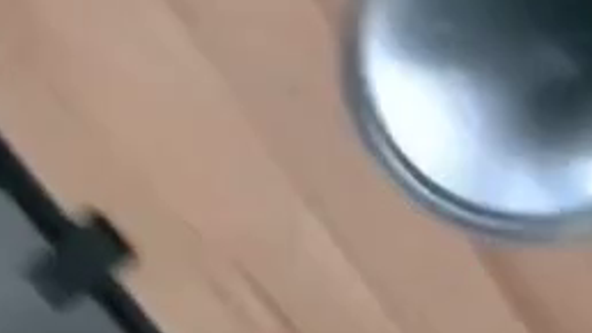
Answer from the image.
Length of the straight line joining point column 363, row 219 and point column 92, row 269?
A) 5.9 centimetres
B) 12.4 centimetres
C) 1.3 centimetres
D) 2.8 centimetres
B
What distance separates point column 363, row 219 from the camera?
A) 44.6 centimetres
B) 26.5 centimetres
B
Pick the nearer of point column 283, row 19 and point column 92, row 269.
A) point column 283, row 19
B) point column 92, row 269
A
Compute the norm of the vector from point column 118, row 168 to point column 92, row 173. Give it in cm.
1.3 centimetres
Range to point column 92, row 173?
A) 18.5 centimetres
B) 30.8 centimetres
B
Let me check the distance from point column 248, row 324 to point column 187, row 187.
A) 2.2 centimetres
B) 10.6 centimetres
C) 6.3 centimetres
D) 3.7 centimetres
C
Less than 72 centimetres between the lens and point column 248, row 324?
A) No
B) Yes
B
